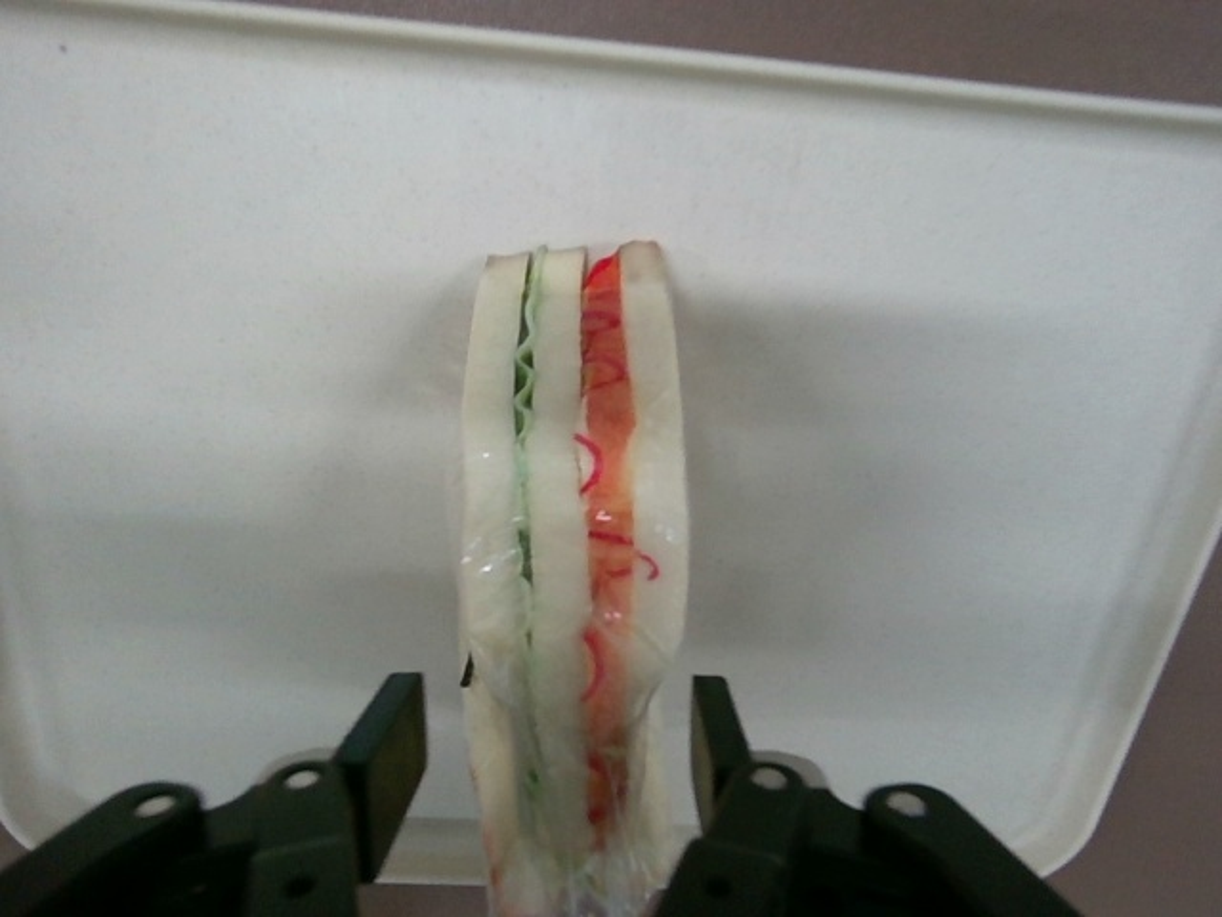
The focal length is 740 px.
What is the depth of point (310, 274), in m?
0.194
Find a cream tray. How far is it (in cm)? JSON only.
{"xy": [228, 384], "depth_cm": 20.4}
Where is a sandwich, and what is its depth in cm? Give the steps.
Position in the image: (571, 574)
Edges: (459, 578), (688, 578)
Size in the image = 688 - 459 = 229 px
Actual size ≈ 4.4 cm
Depth = focal length * actual size / size in the image = 740 * 4.4 / 229 = 14.2 cm
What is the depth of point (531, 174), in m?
0.188
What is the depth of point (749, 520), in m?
0.227
